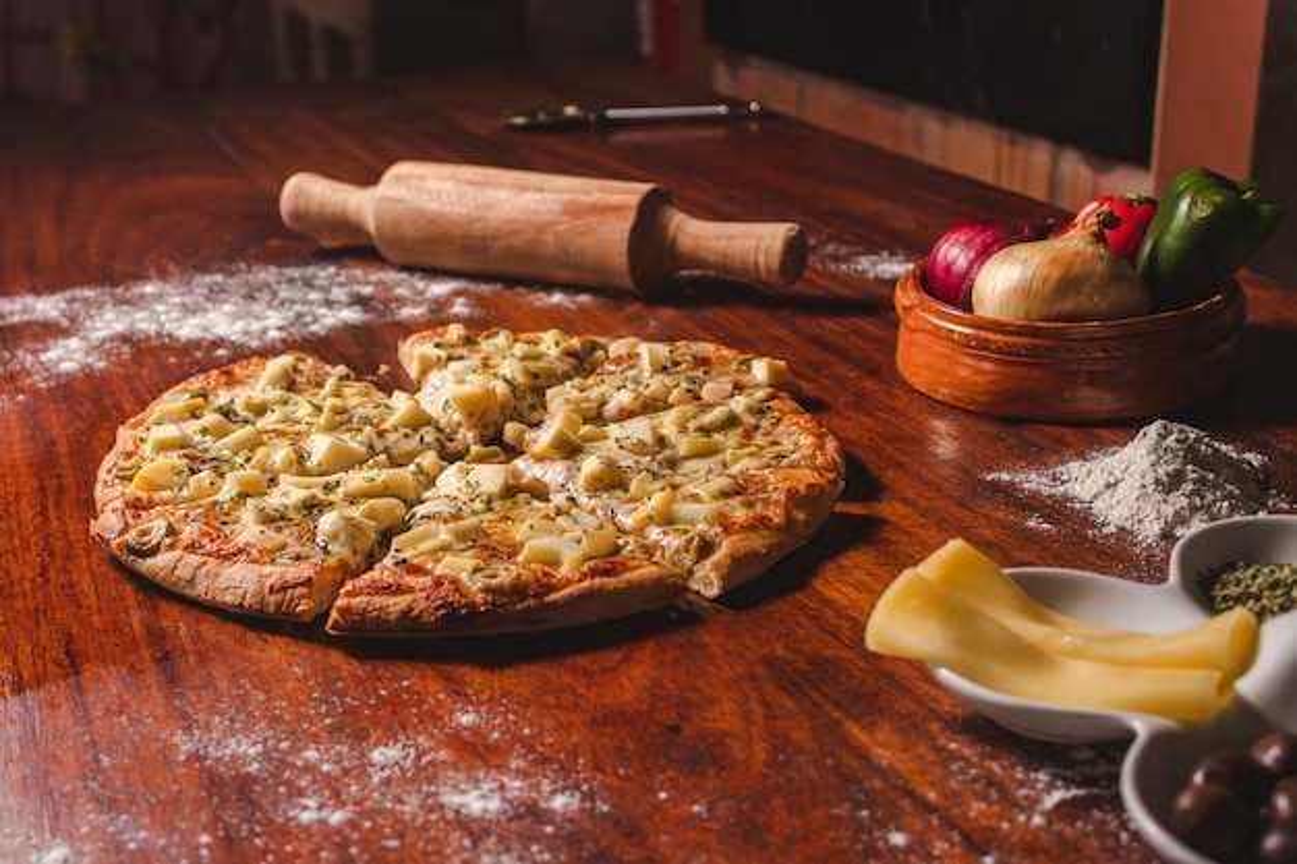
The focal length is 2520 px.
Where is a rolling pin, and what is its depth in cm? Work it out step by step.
Location: (541, 228)
Edge pixels: (280, 199), (802, 257)
Apparent size = √((802 - 280)² + (257 - 199)²) = 525 px
True size ≈ 28.0 cm
Distance from the camera = focal length · true size / apparent size = 2520 · 28.0 / 525 = 134.4 cm
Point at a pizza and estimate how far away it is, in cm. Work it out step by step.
Location: (471, 485)
Edge pixels: (98, 504), (844, 467)
Apparent size = √((844 - 98)² + (504 - 467)²) = 747 px
True size ≈ 31.4 cm
Distance from the camera = focal length · true size / apparent size = 2520 · 31.4 / 747 = 105.9 cm
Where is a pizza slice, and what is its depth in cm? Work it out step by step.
Location: (502, 562)
Edge pixels: (340, 591), (676, 570)
Apparent size = √((676 - 340)² + (591 - 570)²) = 337 px
True size ≈ 13.1 cm
Distance from the camera = focal length · true size / apparent size = 2520 · 13.1 / 337 = 98.0 cm
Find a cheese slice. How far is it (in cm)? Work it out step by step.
Location: (1028, 664)
Edge pixels: (871, 614), (1219, 709)
Apparent size = √((1219 - 871)² + (709 - 614)²) = 361 px
True size ≈ 12.4 cm
Distance from the camera = focal length · true size / apparent size = 2520 · 12.4 / 361 = 86.6 cm
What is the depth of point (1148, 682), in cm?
84.6
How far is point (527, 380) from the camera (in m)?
1.17
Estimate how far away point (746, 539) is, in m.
1.00
